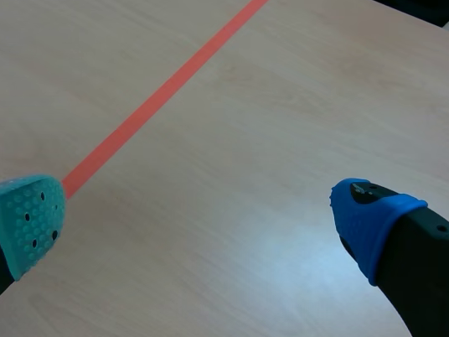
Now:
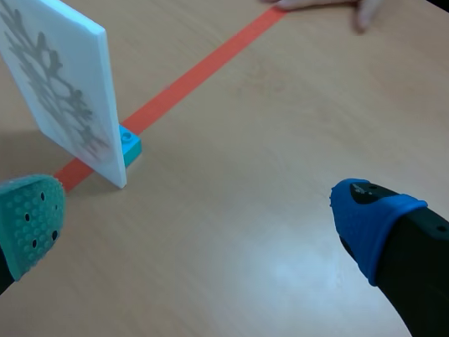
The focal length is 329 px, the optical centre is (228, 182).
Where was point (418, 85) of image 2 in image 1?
[360, 62]
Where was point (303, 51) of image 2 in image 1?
[264, 47]
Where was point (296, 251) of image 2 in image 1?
[277, 194]
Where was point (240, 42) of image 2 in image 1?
[213, 46]
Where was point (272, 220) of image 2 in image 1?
[256, 175]
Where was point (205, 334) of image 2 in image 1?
[216, 259]
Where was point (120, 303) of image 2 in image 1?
[149, 246]
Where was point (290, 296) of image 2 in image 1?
[277, 227]
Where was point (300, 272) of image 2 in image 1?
[283, 209]
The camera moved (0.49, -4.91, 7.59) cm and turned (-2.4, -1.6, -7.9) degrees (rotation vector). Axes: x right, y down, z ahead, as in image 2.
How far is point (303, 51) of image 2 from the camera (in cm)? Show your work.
Same point in image 1: (264, 47)
Lens distortion: small
Corrected for the turn = (264, 47) rotated by (2.4, 1.6, 7.9) degrees = (294, 37)
Disparity in y = 37 − 51 = -14 px
Pixels from centre = 37 − 182 = -145 px
Depth = (focal length × move down − pixels from centre × move ahead) ÷ disparity = (329 × (-4.91) − (-145) × 7.59) ÷ (-14) = (-1615.39 − (-1100.55)) ÷ (-14) = -514.84 ÷ (-14) = 36.8 cm
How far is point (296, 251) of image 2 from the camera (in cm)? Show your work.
Same point in image 1: (277, 194)
Lens distortion: small
Corrected for the turn = (277, 194) rotated by (2.4, 1.6, 7.9) degrees = (285, 188)
Disparity in y = 188 − 251 = -63 px
Pixels from centre = 188 − 182 = 6 px
Depth = (focal length × move down − pixels from centre × move ahead) ÷ disparity = (329 × (-4.91) − 6 × 7.59) ÷ (-63) = (-1615.39 − 45.54) ÷ (-63) = -1660.93 ÷ (-63) = 26.4 cm
